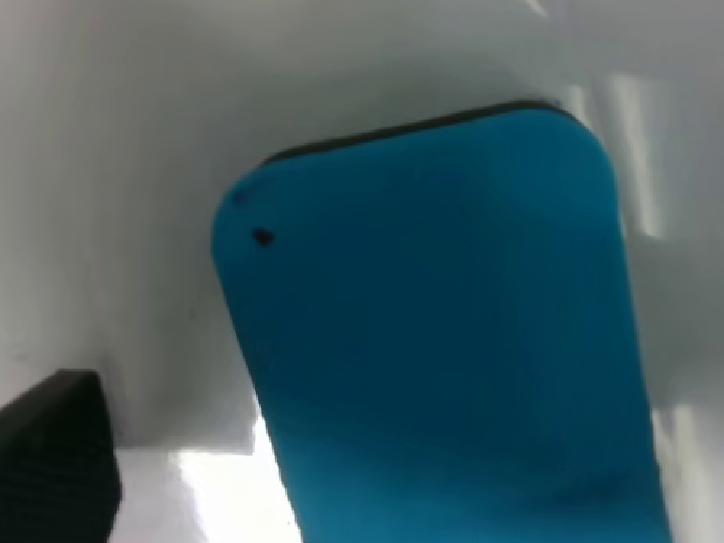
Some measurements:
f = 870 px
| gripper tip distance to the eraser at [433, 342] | 2.0 centimeters |
